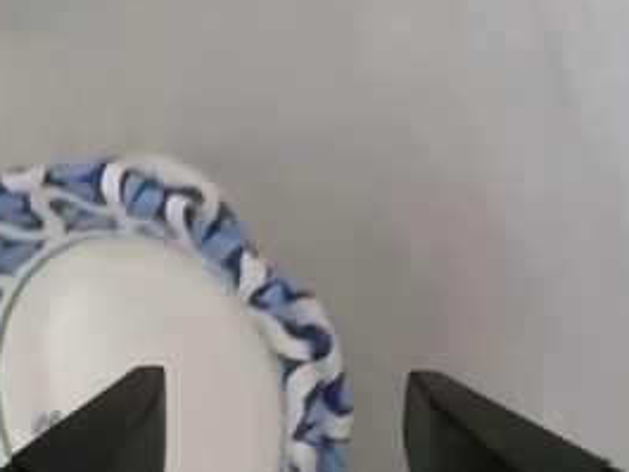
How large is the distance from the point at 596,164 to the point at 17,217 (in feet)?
0.625

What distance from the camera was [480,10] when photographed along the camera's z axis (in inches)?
10.84

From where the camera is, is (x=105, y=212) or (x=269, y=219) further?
(x=269, y=219)

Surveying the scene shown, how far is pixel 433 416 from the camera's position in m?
0.094

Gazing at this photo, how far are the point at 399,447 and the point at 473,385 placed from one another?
0.116ft

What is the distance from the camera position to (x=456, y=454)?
3.47 inches

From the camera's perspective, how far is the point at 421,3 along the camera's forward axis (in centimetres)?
28.1

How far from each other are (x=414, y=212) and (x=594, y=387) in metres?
0.083

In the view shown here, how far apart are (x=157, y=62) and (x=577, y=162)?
0.163m

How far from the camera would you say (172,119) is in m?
0.309

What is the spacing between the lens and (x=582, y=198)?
0.266 m

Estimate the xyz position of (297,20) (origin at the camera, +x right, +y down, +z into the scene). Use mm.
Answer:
(-7, -81, 294)

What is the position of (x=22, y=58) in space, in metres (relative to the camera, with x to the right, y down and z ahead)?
(-0.129, -0.079, 0.328)

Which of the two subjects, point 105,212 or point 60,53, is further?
point 60,53

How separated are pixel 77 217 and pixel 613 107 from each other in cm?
17.7

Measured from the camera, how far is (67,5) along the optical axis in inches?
12.65

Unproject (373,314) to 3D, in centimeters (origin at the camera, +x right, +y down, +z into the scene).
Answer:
(2.1, 2.9, 28.7)

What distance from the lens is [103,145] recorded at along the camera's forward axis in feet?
1.040

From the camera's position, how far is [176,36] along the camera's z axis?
308 millimetres

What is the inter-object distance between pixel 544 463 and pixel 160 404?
0.043 metres
